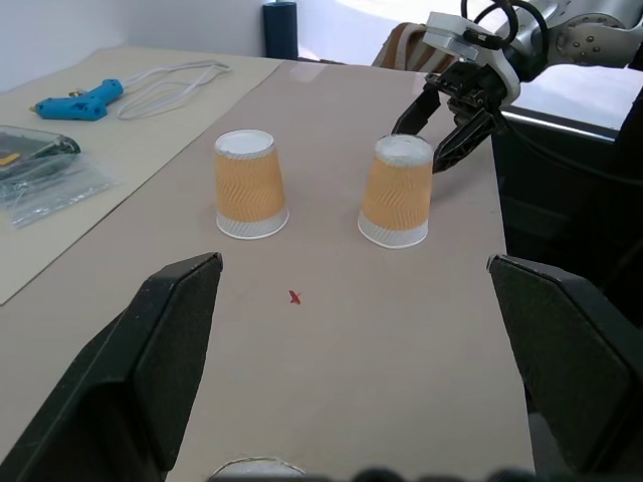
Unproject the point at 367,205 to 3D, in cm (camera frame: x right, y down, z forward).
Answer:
(4.2, -3.2, 36.1)

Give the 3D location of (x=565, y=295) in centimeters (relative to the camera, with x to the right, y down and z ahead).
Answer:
(4.5, 1.0, 7.3)

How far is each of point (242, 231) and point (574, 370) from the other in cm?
32.2

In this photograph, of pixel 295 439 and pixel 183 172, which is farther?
pixel 183 172

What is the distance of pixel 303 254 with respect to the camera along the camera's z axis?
1.164ft

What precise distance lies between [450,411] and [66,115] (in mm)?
623

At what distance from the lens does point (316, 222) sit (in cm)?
39.0

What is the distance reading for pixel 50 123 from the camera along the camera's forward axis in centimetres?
56.8

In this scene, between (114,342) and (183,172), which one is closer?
(114,342)

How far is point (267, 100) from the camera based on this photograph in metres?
0.637

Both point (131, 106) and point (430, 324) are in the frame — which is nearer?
point (430, 324)

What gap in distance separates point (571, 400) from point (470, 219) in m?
0.343

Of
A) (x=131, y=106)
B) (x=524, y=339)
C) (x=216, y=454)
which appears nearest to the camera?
(x=524, y=339)

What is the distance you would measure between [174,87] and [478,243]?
567 millimetres

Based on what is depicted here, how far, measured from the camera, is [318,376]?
0.262m

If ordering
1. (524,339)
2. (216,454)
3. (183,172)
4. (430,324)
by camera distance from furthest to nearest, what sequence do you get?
(183,172)
(430,324)
(216,454)
(524,339)

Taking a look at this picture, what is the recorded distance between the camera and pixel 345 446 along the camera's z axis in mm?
227

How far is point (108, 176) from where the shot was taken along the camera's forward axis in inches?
17.79

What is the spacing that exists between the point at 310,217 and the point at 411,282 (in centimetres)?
12.2

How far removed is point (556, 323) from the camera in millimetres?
75

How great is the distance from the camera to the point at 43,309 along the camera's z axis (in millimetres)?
305

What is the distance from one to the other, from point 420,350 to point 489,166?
0.284 m

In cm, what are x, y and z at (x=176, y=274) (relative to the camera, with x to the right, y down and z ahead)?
(-2.9, 0.7, 8.0)
